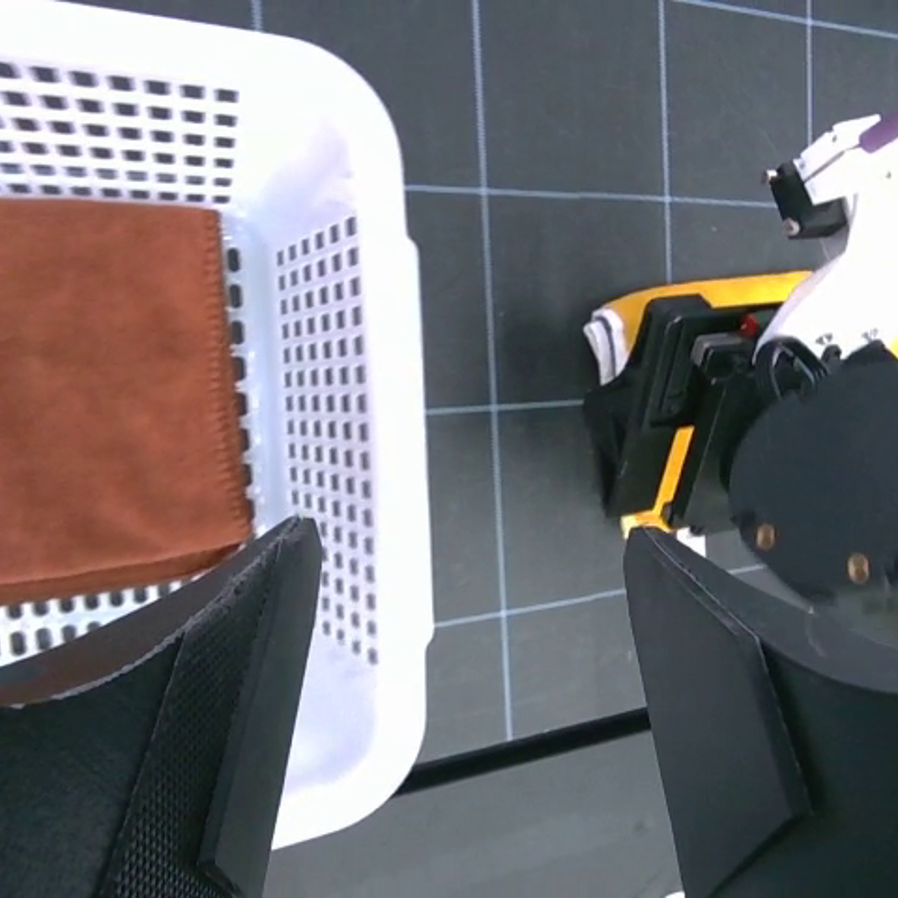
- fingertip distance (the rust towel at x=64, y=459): 8.3 in
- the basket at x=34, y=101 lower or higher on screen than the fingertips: higher
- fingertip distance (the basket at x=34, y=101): 7.8 in
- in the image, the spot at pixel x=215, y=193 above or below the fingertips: above
